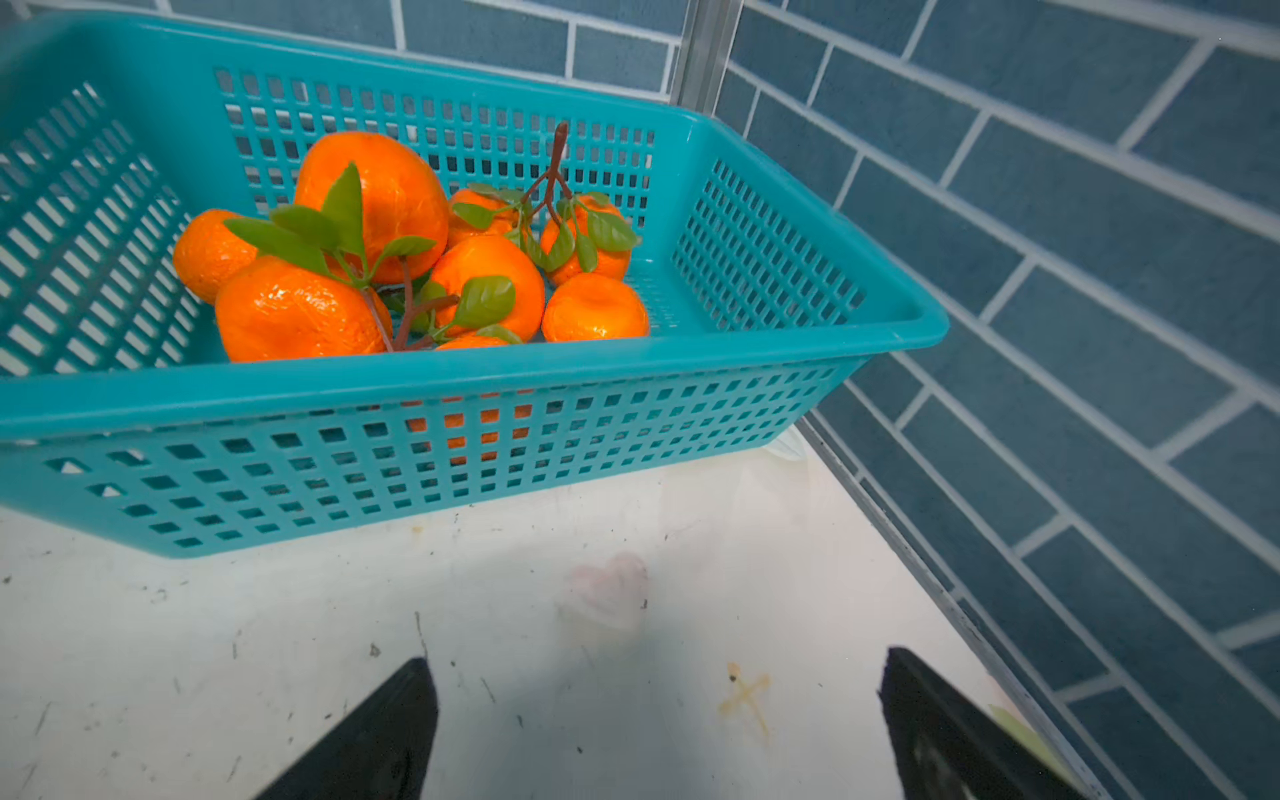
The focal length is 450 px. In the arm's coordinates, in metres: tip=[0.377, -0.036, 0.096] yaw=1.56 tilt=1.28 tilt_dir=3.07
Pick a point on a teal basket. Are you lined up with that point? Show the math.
Teal basket: at (162, 121)
Going straight down, the gripper lands at: (592, 769)
Error right in the picture ≈ -0.252 m
Error up in the picture ≈ 0.227 m
Picture right, in the arm's axes = (cos(yaw), sin(yaw)) = (cos(1.56), sin(1.56)) = (0.011, 1.000)
Picture up, in the arm's axes = (-sin(yaw), cos(yaw)) = (-1.000, 0.011)
Move = error right × picture right + error up × picture up = -0.252 × (0.011, 1.000) + 0.227 × (-1.000, 0.011) = (-0.230, -0.250) m
New position = tip + move = (0.377, -0.036) + (-0.230, -0.250) = (0.147, -0.286) m
Length of the move = √((-0.230)² + (-0.250)²) = 0.340 m
Lined up (within 0.02 m)? 0.340 ≥ 0.02, so no
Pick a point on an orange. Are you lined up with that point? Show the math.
Orange: at (402, 195)
Going straight down, the gripper lands at: (592, 769)
Error right in the picture ≈ -0.120 m
Error up in the picture ≈ 0.188 m
Picture right, in the arm's axes = (cos(yaw), sin(yaw)) = (cos(1.56), sin(1.56)) = (0.011, 1.000)
Picture up, in the arm's axes = (-sin(yaw), cos(yaw)) = (-1.000, 0.011)
Move = error right × picture right + error up × picture up = -0.120 × (0.011, 1.000) + 0.188 × (-1.000, 0.011) = (-0.189, -0.118) m
New position = tip + move = (0.377, -0.036) + (-0.189, -0.118) = (0.188, -0.154) m
Length of the move = √((-0.189)² + (-0.118)²) = 0.223 m
Lined up (within 0.02 m)? 0.223 ≥ 0.02, so no
